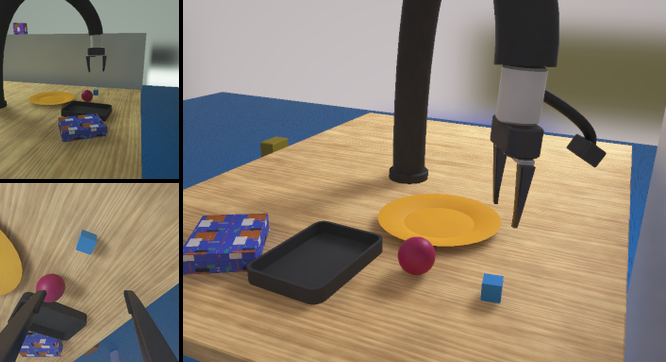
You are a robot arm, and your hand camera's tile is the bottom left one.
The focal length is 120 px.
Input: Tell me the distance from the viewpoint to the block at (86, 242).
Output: 19.6 centimeters.
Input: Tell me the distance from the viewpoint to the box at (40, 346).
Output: 38.5 centimeters.
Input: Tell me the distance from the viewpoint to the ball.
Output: 22.5 centimeters.
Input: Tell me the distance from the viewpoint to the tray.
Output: 35.9 centimeters.
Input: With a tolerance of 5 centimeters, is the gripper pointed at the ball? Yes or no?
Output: No.
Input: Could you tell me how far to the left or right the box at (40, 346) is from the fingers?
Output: Left 16.1 centimeters.
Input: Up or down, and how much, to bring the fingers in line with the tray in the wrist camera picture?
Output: Down 25.8 centimeters.
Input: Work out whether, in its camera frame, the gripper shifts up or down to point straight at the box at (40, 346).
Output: Down.
